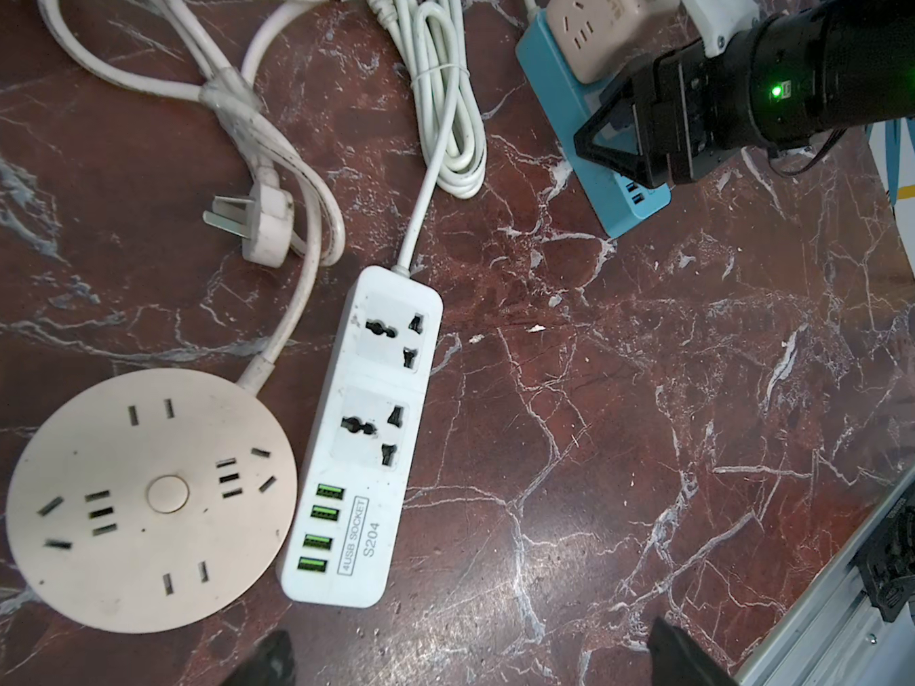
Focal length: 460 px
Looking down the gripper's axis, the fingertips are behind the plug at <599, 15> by 30.2 centimeters.
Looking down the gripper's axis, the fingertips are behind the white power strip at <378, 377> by 15.1 centimeters.
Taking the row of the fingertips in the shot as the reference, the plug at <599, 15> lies above it.
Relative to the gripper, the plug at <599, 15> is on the right.
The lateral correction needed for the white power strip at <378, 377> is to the left.
